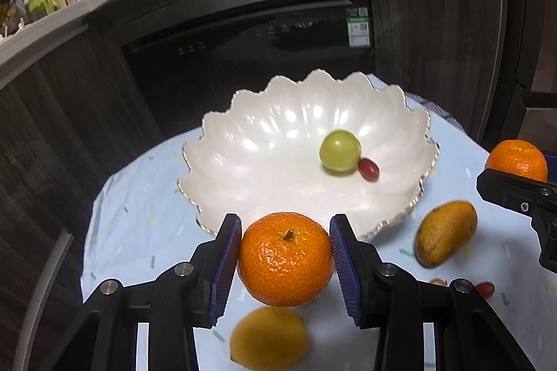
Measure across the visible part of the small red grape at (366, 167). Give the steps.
Real span ≈ 3.1 cm
Endpoints: (359, 160), (378, 179)
Span in the image = √((378 − 359)² + (179 − 160)²) = 27 px
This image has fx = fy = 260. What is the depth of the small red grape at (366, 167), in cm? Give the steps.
Distance from the camera = focal length × real span ÷ span in the image = 260 × 3.1 ÷ 27 = 29.9 cm
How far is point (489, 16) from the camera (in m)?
0.375
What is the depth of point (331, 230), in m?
0.116
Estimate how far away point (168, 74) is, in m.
0.579
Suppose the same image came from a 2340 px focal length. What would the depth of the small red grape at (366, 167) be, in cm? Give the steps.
Distance from the camera = focal length × real span ÷ span in the image = 2340 × 3.1 ÷ 27 = 268.7 cm
